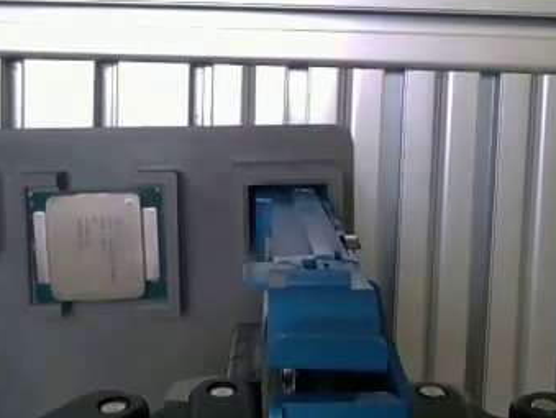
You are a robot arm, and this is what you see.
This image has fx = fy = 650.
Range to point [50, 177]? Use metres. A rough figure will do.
0.25
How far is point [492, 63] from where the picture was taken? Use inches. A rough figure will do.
11
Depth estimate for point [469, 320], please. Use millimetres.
283
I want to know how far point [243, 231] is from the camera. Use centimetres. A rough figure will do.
26
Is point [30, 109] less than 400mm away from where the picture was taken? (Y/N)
Y.
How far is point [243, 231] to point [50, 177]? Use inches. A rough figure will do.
3
